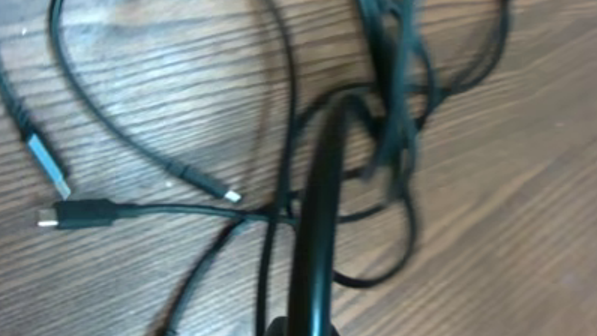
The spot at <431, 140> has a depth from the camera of 30.1 cm.
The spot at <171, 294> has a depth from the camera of 23.4 cm.
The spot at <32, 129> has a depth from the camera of 20.5 cm.
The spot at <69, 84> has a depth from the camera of 21.1 cm.
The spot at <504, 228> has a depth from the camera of 33.3 cm.
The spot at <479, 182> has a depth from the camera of 32.0 cm.
